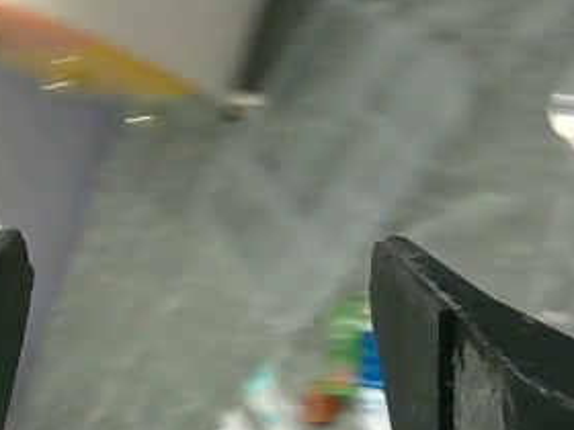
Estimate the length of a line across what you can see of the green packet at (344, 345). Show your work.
Actual size ≈ 5.6 cm
Opposite edges: (334, 393), (355, 299)
Size in pixels = √((355 − 334)² + (393 − 299)²) = 96 px
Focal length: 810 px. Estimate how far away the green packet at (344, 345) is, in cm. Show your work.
Depth = focal length × actual size ÷ size in pixels = 810 × 5.6 ÷ 96 = 47.2 cm
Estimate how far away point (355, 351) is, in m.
0.47
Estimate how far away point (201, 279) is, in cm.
63.4
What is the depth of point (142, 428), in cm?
63.3
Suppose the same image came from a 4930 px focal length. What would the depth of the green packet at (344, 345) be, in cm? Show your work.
Depth = focal length × actual size ÷ size in pixels = 4930 × 5.6 ÷ 96 = 287.6 cm
